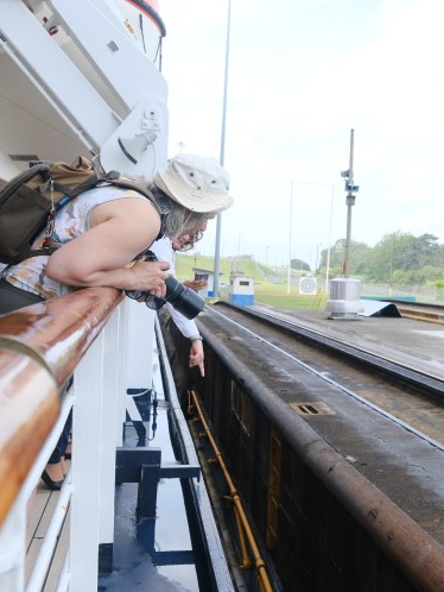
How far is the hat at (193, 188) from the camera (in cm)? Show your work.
Endpoints: (153, 182), (229, 182)
Actual size ≈ 24.4 cm
Size in the image = 229 - 153 = 76 px
Focal length ≈ 710 px
Depth = focal length * actual size / size in the image = 710 * 24.4 / 76 = 227.9 cm
